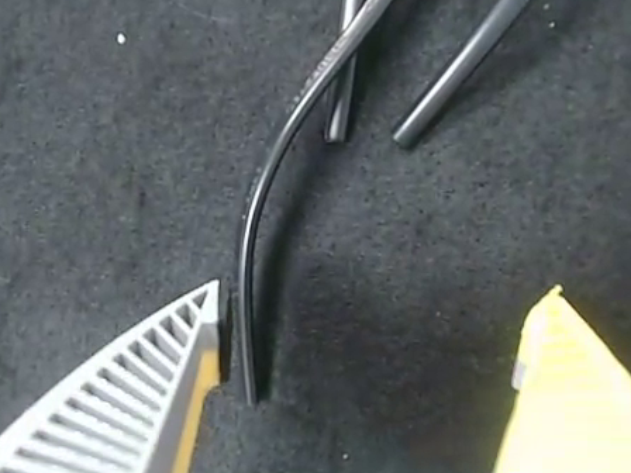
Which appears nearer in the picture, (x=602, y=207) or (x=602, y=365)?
(x=602, y=365)

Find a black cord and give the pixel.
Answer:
(247, 296)

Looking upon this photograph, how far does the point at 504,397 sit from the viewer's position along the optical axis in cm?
13.1

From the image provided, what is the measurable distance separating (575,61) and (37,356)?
135 millimetres

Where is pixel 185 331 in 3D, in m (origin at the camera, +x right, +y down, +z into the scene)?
(-0.022, 0.016, 0.110)

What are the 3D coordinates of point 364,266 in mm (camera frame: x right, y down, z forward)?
(10, 6, 137)

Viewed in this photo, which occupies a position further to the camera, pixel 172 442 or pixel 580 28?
pixel 580 28

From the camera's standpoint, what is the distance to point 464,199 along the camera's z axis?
13.4 cm

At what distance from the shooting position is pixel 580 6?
0.132 m

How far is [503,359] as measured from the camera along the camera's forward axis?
132mm

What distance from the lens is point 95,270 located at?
0.485 feet

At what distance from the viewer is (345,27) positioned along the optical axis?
0.135 metres

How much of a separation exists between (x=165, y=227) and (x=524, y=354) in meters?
0.080

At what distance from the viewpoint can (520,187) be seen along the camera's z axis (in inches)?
5.20

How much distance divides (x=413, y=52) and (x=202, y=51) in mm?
48

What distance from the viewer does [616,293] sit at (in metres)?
0.129

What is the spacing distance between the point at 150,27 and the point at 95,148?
32 millimetres

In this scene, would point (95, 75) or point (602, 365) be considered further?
point (95, 75)
